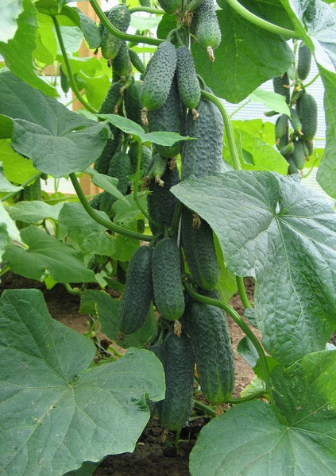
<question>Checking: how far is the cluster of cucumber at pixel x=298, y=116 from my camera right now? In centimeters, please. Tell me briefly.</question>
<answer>184.7 centimeters or so.</answer>
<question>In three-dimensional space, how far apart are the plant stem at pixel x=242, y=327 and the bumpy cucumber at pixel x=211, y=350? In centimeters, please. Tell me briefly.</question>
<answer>Straight line: 4.0 centimeters.</answer>
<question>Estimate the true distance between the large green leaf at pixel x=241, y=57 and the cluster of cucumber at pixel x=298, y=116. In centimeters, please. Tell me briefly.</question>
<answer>About 70.4 centimeters.</answer>
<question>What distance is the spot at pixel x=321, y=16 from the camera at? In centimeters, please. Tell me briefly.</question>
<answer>Roughly 105.1 centimeters from the viewpoint.</answer>
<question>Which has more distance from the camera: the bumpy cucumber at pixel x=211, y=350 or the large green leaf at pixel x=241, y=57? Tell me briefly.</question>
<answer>The large green leaf is the farther one.</answer>
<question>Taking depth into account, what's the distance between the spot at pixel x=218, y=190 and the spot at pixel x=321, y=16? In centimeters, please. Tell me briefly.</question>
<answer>Around 26.7 centimeters.</answer>
